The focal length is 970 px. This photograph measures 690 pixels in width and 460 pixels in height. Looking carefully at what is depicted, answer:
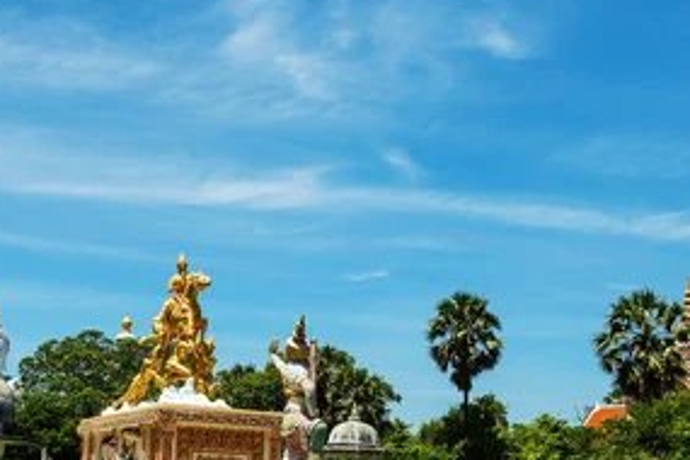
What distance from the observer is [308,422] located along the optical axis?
69.6ft

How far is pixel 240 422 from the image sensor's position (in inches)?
932

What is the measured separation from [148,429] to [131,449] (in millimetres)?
1434

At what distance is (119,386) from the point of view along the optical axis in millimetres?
65067

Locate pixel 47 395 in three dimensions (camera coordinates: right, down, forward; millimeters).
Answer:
(-19632, 10936, 62426)

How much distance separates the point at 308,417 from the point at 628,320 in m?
31.2

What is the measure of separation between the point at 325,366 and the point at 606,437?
69.7ft

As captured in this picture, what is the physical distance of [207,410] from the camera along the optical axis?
23044 mm

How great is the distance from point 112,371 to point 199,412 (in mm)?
44645

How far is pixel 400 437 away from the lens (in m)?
58.4

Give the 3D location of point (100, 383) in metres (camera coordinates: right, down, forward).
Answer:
(-16.85, 10.61, 65.42)

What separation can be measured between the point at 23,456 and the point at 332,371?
20.9m

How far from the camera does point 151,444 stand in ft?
76.5

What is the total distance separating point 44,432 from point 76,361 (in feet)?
25.7

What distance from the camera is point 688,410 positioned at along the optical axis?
133ft

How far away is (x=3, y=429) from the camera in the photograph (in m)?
40.1

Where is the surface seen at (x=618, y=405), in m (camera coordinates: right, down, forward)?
(22.51, 14.51, 79.03)

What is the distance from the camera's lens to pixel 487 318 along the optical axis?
165ft
